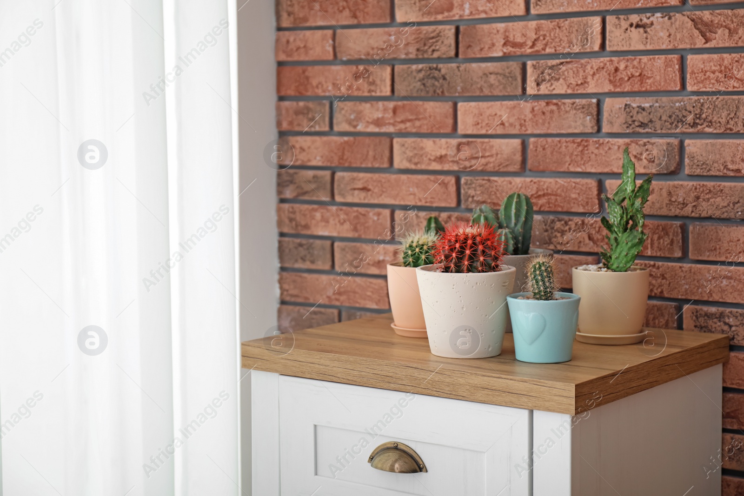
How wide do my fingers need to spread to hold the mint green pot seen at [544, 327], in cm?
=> 9.2 centimetres, roughly.
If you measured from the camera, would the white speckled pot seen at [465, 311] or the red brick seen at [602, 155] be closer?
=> The white speckled pot is closer.
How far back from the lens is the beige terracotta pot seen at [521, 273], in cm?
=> Close to 155.1 centimetres.
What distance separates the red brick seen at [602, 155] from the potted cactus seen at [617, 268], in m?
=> Estimated: 0.204 metres.
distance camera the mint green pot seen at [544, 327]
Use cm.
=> The camera is 138.2 centimetres from the mint green pot seen at [544, 327].
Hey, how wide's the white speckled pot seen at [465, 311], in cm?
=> That'd be about 12.2 centimetres.
